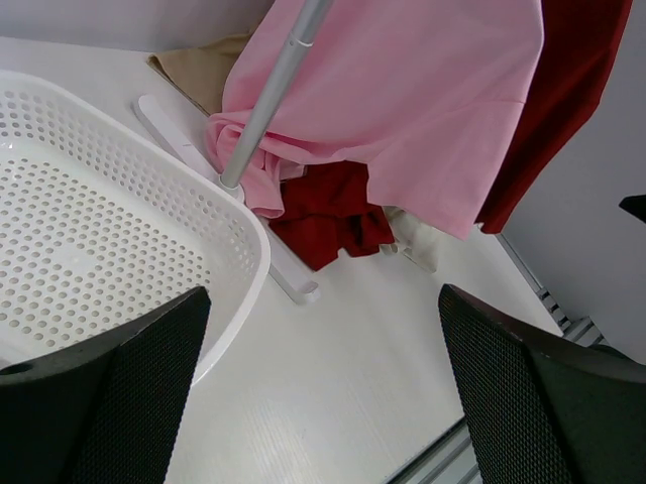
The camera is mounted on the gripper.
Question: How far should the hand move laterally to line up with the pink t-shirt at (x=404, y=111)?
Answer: Around 85 millimetres right.

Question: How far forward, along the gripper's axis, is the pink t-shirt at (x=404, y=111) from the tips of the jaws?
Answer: It's 293 millimetres.

